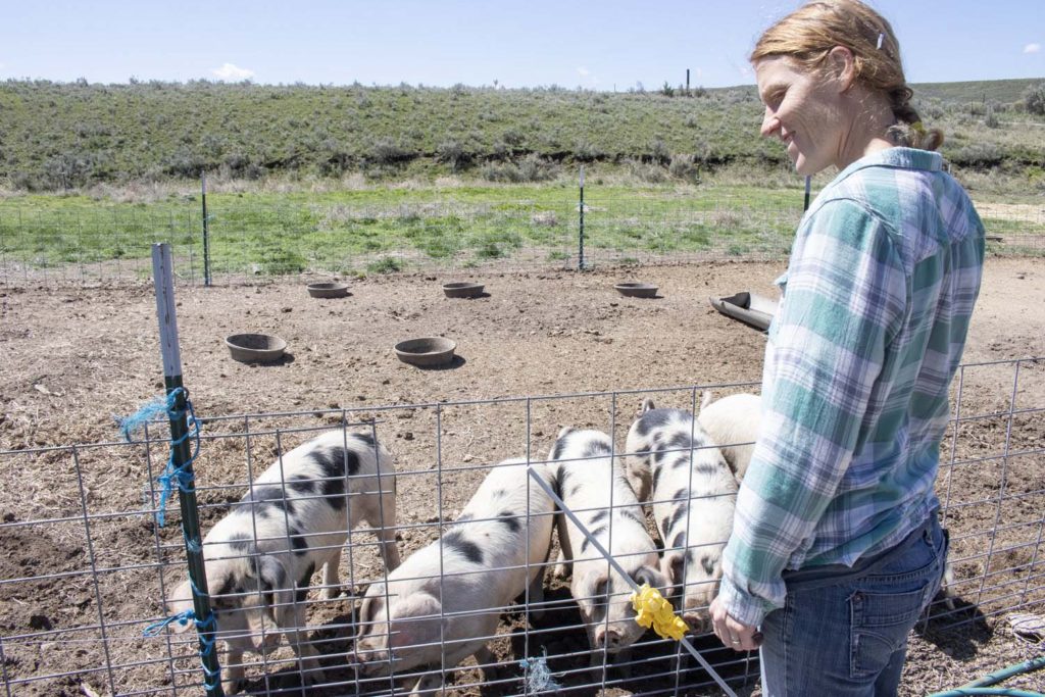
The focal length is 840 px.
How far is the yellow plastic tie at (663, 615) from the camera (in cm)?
235.4
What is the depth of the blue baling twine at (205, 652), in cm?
307.4
